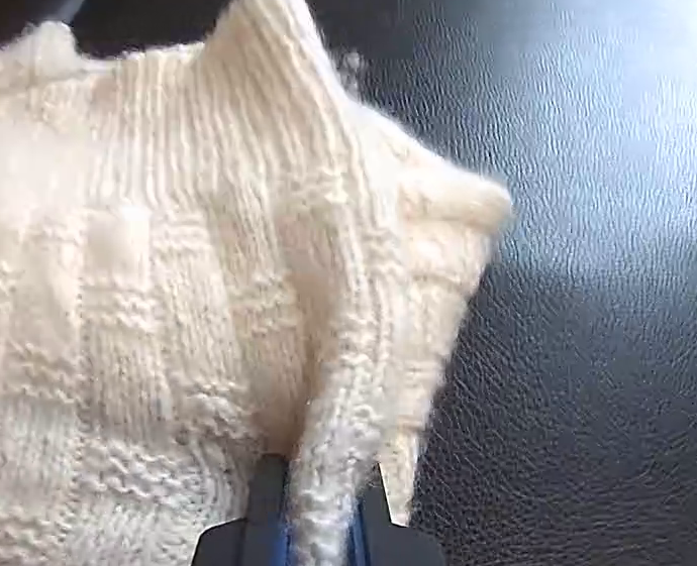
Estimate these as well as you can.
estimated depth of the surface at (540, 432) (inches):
6
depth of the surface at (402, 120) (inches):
8
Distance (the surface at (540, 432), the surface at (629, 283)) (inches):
2
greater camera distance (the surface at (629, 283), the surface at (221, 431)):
surface at (629, 283)
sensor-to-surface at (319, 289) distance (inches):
5
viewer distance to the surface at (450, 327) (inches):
6
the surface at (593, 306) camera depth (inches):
6
